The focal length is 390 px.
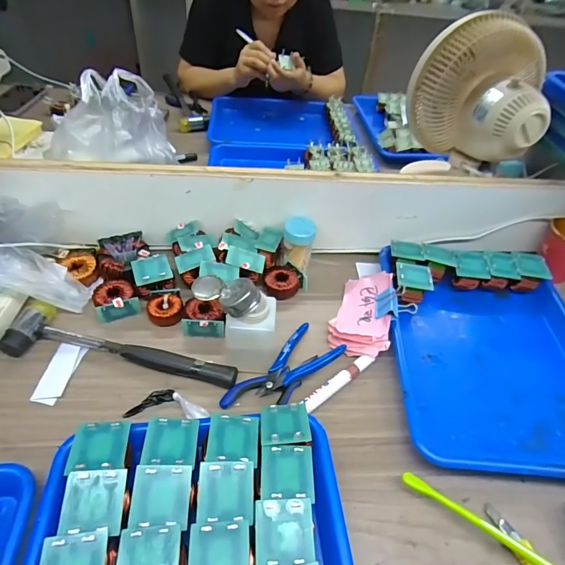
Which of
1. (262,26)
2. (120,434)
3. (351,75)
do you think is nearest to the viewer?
(120,434)

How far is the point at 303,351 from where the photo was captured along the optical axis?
0.492m

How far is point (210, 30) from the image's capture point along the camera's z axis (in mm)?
1019

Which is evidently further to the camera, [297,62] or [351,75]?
[351,75]

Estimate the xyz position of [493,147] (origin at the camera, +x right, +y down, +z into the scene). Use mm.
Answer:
(315, -201, 584)

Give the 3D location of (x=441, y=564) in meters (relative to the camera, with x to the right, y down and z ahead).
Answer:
(0.138, 0.245, 0.341)

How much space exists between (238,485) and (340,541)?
0.094 metres

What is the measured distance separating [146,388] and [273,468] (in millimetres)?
180

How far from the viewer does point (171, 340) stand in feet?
1.628

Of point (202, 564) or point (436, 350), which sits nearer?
point (202, 564)

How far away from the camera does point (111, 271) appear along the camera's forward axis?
1.690ft

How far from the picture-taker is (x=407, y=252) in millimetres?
562

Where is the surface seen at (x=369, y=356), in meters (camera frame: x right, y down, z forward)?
(0.104, 0.089, 0.471)

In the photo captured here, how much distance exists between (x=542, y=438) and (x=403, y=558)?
210 mm

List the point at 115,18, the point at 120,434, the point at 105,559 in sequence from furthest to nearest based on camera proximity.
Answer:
the point at 115,18
the point at 120,434
the point at 105,559

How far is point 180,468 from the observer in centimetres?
32.7

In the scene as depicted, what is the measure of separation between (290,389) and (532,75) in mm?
630

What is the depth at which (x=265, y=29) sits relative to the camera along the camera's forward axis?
1012mm

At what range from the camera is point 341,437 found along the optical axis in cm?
40.8

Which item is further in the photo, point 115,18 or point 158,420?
point 115,18

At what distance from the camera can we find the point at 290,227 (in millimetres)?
550

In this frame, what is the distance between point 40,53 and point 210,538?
2014mm

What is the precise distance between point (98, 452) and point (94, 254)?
29.3cm
